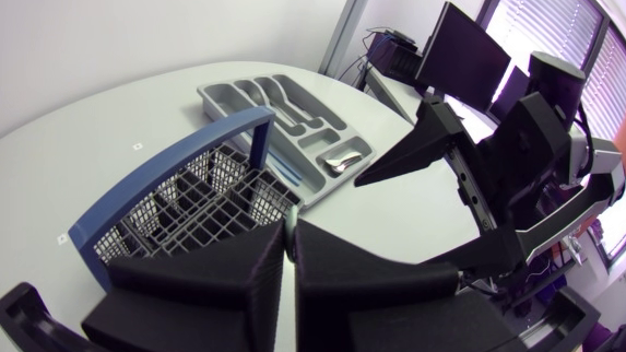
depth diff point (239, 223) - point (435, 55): -74.9 cm.
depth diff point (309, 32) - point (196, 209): 79.8 cm.
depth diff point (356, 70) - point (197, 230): 119.1 cm.
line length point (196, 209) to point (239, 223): 4.7 cm.
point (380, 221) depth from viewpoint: 47.9 cm.
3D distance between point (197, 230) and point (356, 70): 143.0 cm.
